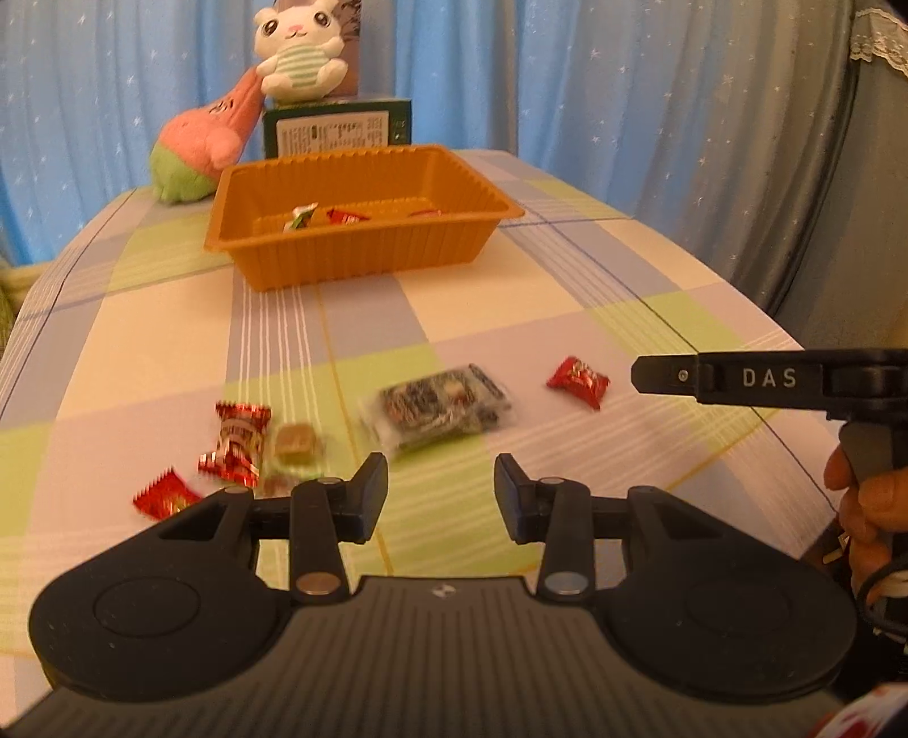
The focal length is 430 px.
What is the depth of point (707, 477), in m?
0.22
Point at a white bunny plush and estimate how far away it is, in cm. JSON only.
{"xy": [298, 42], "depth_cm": 42.9}
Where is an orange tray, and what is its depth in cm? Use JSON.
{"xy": [392, 183], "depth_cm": 48.8}
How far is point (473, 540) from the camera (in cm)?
19.4
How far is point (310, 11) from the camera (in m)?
0.42
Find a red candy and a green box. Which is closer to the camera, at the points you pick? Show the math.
Red candy: pixel (575, 377), depth ≈ 27.0 cm
Green box: pixel (329, 124), depth ≈ 48.5 cm
Comparison: 27.0 < 48.5
Closer to the camera: red candy
